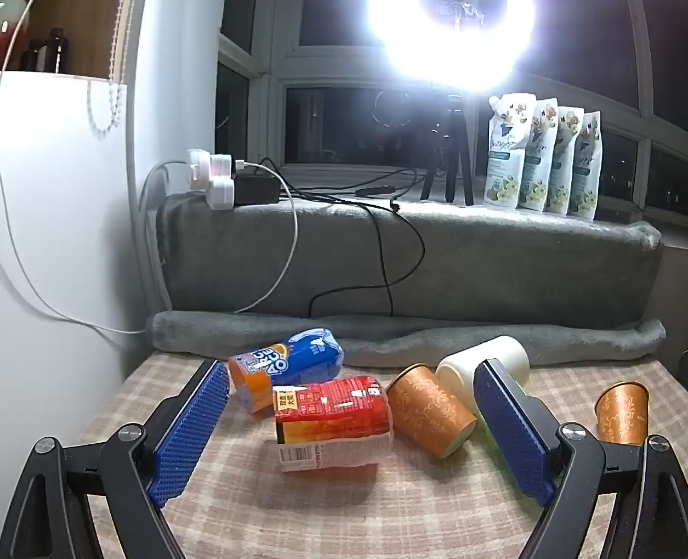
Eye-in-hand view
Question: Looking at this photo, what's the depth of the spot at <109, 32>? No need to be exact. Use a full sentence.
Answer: The camera sees the spot at <109, 32> at a depth of 286 mm.

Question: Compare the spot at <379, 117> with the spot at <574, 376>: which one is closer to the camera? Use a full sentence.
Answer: From the camera's viewpoint, the closer of the spot at <379, 117> and the spot at <574, 376> is the spot at <574, 376>.

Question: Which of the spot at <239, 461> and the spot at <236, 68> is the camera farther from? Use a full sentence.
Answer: Comparing the spot at <236, 68> and the spot at <239, 461>, the more distant object is the spot at <236, 68>.

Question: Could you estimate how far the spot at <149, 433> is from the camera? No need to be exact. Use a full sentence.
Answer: The depth of the spot at <149, 433> is 71 mm.

